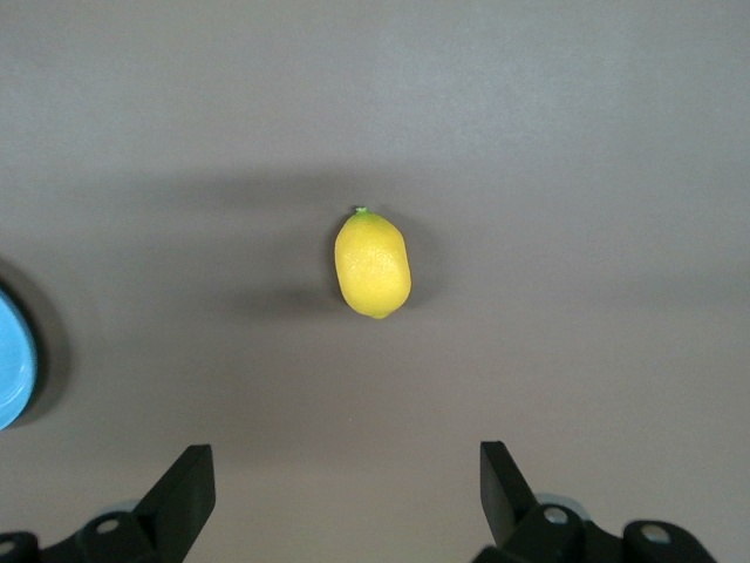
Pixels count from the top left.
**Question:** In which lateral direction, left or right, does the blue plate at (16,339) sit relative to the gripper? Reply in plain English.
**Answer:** To bring the tool in line with the blue plate at (16,339), nudge it left.

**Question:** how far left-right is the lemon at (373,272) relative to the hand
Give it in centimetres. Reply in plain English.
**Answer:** The TCP must translate sideways to align with the lemon at (373,272), by 0.9 cm to the right.

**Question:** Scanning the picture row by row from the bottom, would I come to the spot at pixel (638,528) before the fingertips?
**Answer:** Yes.

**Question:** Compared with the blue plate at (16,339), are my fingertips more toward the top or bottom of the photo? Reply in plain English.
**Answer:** The fingertips are closer to the bottom edge than the blue plate at (16,339).

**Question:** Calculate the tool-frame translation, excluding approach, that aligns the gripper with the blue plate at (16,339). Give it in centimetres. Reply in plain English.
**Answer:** The in-plane displacement from the gripper axis to the blue plate at (16,339) amounts to 32.8 cm to the left and 2.4 cm down.

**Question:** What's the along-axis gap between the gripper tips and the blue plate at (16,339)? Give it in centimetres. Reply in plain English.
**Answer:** The blue plate at (16,339) lies ahead of the gripper tips, along the gripper axis, by 26.3 cm.

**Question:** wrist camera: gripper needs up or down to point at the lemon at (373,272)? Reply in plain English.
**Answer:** Aiming the end effector at the lemon at (373,272) requires, in the camera image, a move up.

